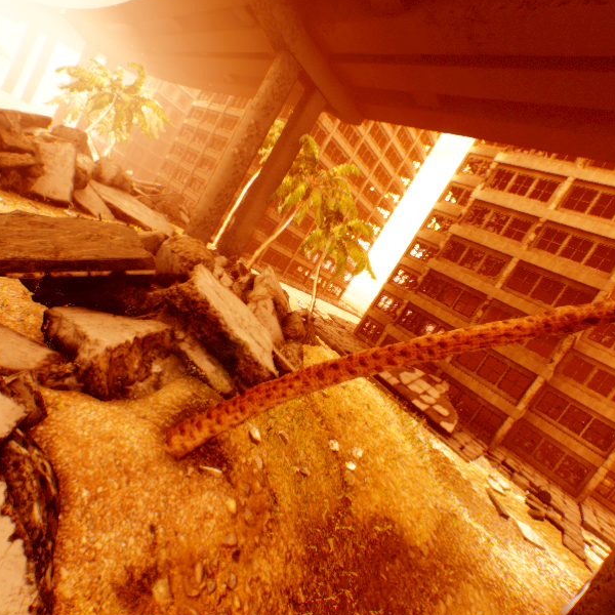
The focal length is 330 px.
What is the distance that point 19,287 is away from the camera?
270 inches

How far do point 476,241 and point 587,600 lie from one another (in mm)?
19590

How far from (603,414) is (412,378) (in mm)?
12537

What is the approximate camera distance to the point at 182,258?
30.4ft

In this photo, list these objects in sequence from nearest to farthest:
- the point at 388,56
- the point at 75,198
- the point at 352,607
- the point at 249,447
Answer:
the point at 249,447
the point at 352,607
the point at 75,198
the point at 388,56

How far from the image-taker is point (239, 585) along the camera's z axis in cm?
504

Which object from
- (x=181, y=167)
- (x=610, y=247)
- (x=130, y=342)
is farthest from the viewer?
(x=181, y=167)

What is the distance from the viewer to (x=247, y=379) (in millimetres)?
7227

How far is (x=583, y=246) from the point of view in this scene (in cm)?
2260

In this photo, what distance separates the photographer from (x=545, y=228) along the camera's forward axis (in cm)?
2152

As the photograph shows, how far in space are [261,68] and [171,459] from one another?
1214 inches

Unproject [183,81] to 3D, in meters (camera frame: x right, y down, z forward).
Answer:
(-16.49, -30.20, 42.91)

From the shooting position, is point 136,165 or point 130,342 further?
point 136,165

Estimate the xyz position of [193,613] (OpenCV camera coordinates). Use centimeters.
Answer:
(-146, 390, 428)

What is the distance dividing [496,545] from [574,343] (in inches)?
663

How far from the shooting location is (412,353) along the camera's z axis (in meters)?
4.12

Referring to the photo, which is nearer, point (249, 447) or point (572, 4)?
point (249, 447)

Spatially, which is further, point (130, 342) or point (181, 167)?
point (181, 167)

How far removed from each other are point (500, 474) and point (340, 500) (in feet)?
47.2

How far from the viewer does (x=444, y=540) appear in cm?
1015

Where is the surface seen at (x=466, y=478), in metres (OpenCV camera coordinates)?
(7.26, 7.76, 15.20)

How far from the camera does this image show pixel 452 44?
46.5ft

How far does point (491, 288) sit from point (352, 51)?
56.1ft
